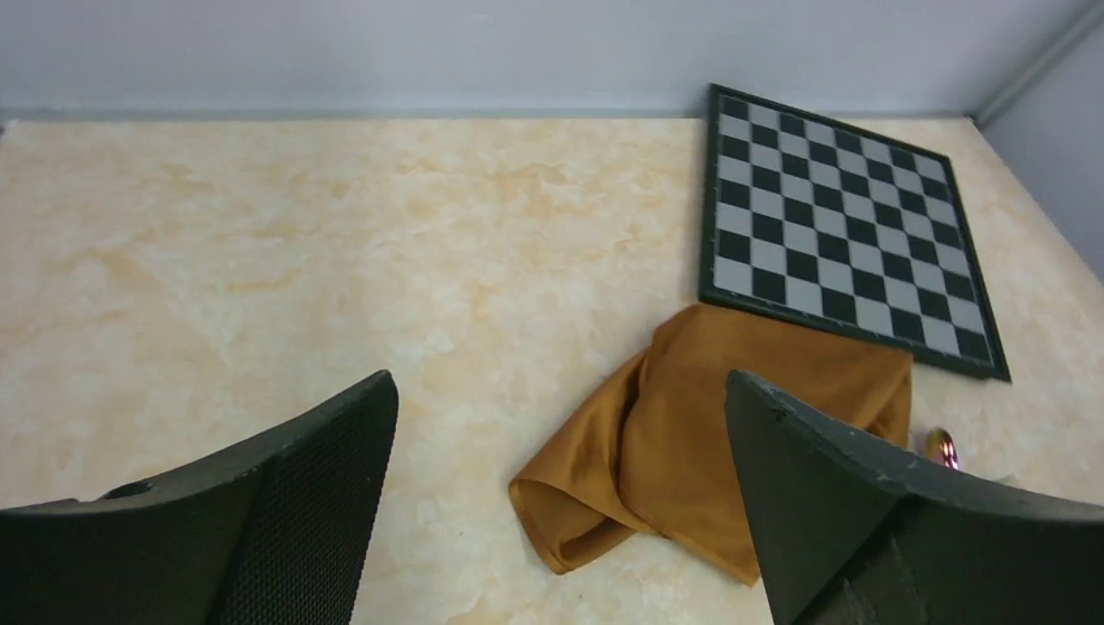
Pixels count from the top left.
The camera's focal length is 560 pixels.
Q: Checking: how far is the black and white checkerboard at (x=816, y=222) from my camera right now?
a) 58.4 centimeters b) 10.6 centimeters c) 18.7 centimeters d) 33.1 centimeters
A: a
